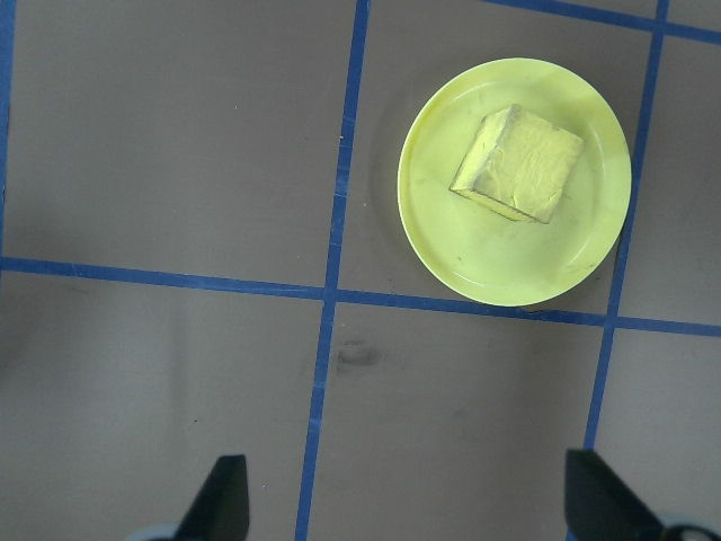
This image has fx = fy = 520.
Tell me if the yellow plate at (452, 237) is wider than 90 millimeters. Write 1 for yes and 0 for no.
1
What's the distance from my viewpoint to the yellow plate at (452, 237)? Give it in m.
0.406 meters
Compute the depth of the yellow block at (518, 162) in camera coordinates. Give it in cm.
34.6 centimeters
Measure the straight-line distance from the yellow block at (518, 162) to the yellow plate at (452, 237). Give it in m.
0.083 meters
